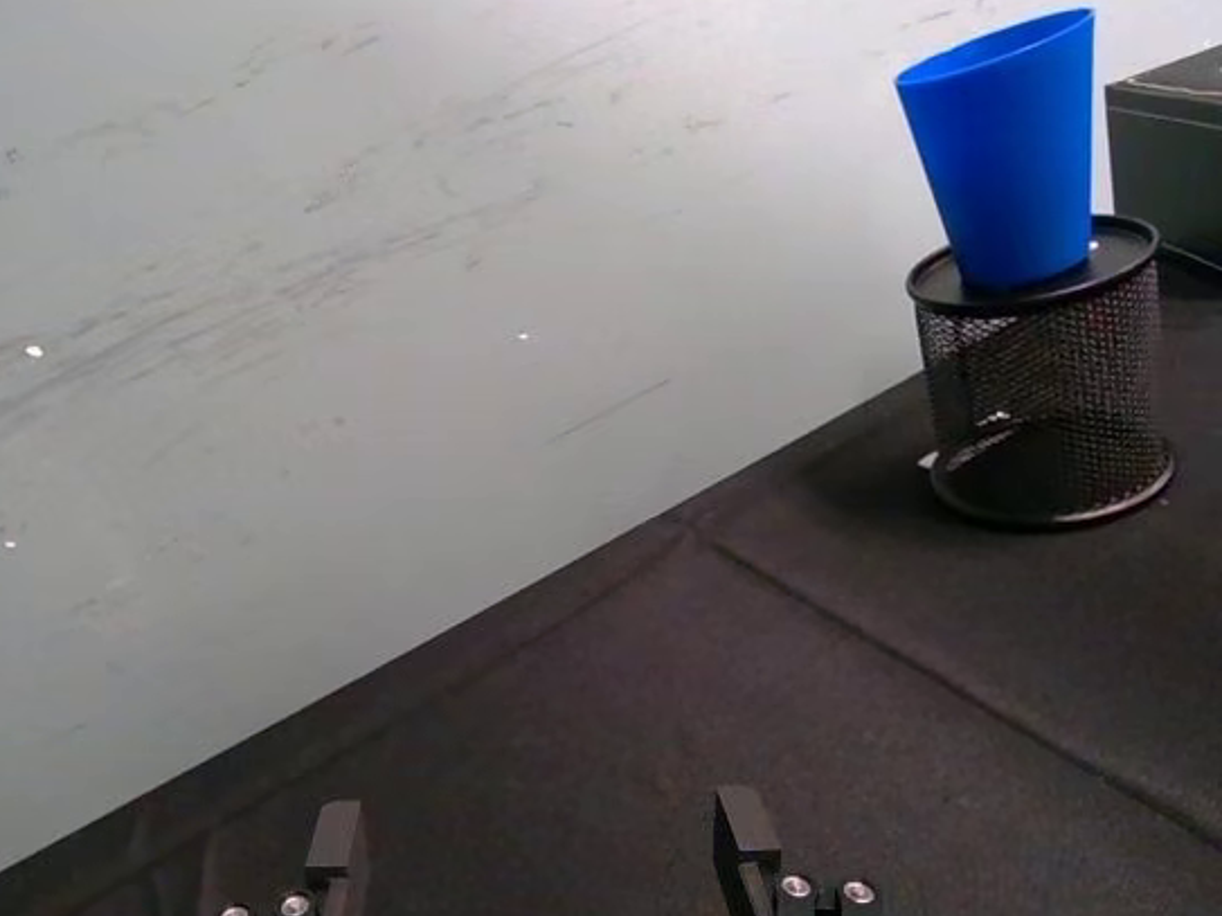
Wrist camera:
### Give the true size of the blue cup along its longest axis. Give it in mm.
Based on the photo, the length of the blue cup is estimated at 94 millimetres.

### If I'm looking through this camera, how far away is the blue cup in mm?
From where the picture was taken, the blue cup is about 293 millimetres away.

